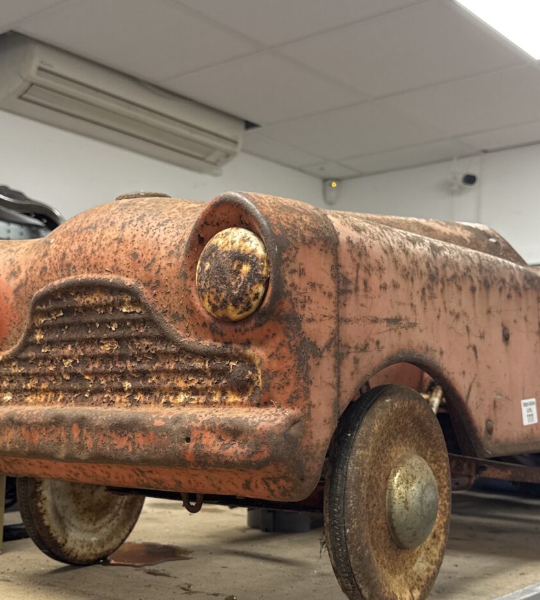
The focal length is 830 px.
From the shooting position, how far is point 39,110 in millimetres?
4050

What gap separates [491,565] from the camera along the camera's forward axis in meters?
1.38

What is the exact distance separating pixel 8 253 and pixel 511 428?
786 mm

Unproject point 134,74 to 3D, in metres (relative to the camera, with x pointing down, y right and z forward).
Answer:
(-1.09, -0.65, 4.09)

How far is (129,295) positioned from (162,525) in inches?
35.8

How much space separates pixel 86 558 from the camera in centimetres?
132

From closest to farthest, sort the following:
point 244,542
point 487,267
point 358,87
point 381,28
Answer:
point 487,267 < point 244,542 < point 381,28 < point 358,87

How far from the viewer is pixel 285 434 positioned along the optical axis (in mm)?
870

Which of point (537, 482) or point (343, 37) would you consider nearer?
point (537, 482)

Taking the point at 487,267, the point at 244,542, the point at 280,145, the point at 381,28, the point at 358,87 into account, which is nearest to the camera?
the point at 487,267

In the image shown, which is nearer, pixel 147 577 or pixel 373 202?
pixel 147 577

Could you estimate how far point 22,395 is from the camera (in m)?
1.13

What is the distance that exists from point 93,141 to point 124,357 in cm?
361

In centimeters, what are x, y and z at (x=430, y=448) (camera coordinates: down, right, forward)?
(20, 21, 110)

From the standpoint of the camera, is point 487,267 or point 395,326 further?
point 487,267

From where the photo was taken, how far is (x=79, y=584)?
1195 mm

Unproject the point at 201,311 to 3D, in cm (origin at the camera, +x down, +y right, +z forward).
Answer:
(1, -8, 96)

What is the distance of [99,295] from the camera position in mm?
1052

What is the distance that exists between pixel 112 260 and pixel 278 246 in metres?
0.26

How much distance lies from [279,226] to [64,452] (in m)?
0.40

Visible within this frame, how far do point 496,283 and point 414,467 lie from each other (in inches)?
14.3

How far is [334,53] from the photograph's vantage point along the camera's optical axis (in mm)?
3845

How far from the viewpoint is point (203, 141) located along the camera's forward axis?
15.2 feet
